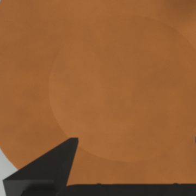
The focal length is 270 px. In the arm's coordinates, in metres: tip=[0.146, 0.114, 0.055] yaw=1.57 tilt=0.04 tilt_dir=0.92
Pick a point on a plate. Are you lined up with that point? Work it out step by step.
Plate: at (126, 83)
Where the gripper would land: (133, 88)
Error right in the image ≈ -0.007 m
Error up in the image ≈ 0.005 m
Image right, in the arm's axes = (cos(yaw), sin(yaw)) = (cos(1.57), sin(1.57)) = (0.001, 1.000)
Image up, in the arm's axes = (-sin(yaw), cos(yaw)) = (-1.000, 0.001)
Move = error right · image right + error up · image up = -0.007 · (0.001, 1.000) + 0.005 · (-1.000, 0.001) = (-0.005, -0.007) m
Target = tip + move = (0.146, 0.114) + (-0.005, -0.007) = (0.141, 0.107) m
Distance to move = √((-0.005)² + (-0.007)²) = 0.009 m
Lined up (within 0.02 m)? 0.009 < 0.02, so yes
